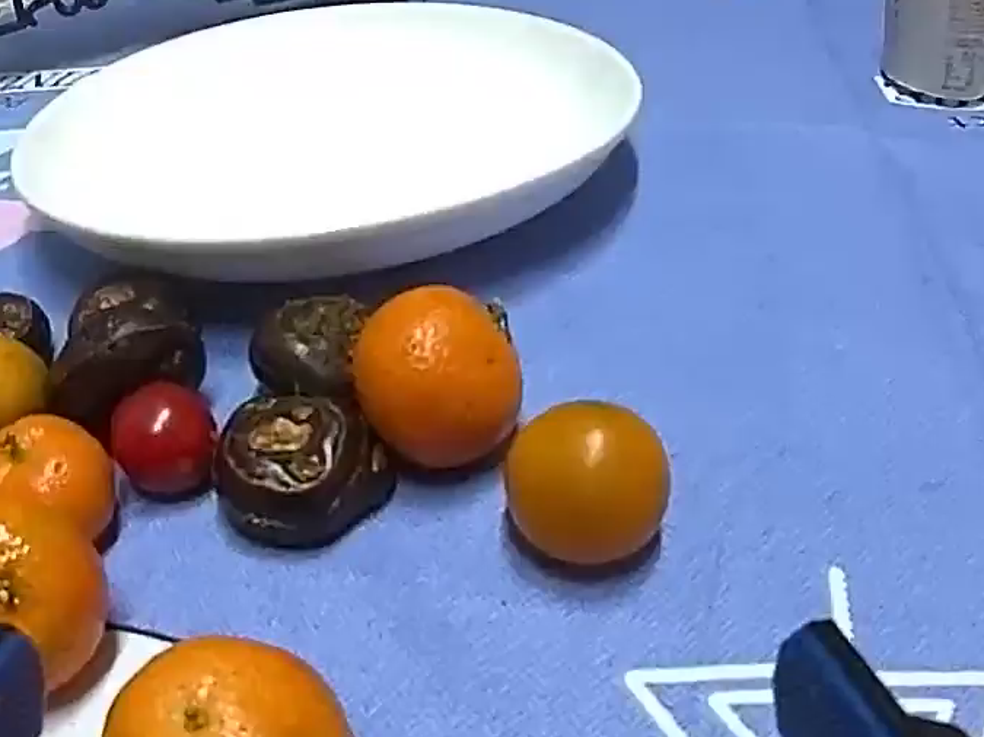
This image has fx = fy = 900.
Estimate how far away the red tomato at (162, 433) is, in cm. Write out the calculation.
True span ≈ 3.0 cm
Endpoints: (162, 382), (162, 497)
Span in the image = 497 − 382 = 115 px
Depth = focal length × true span / span in the image = 900 × 3.0 / 115 = 23.5 cm
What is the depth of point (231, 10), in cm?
55.2
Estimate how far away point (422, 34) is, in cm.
43.4
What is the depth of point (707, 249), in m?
0.30
